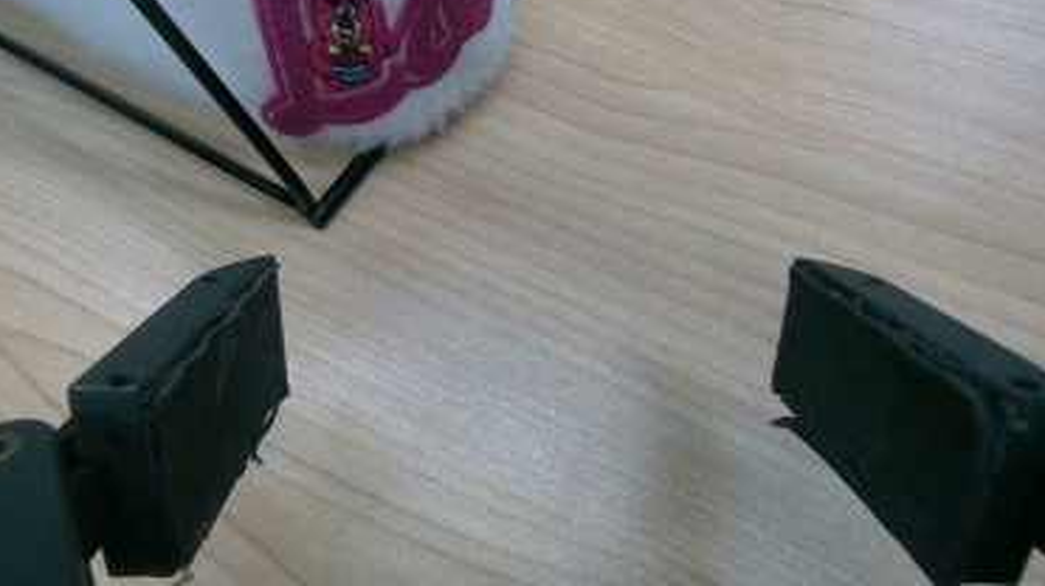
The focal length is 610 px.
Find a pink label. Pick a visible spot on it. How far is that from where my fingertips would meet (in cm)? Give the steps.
Where the fingertips would meet: pixel (523, 283), depth ≈ 11.2 cm
Pink label: pixel (350, 63), depth ≈ 12.5 cm
Forward = object depth - fingertip depth = 12.5 - 11.2 = 1.3 cm
Right of the fingertips ≈ -3.4 cm
Down from the fingertips ≈ -4.4 cm
Straight-line distance = √(forward² + right² + down²) = √(1.3² + (-3.4)² + (-4.4)²) = 5.7 cm
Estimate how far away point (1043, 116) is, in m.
0.15
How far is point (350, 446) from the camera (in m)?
0.12
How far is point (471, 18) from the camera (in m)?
0.13
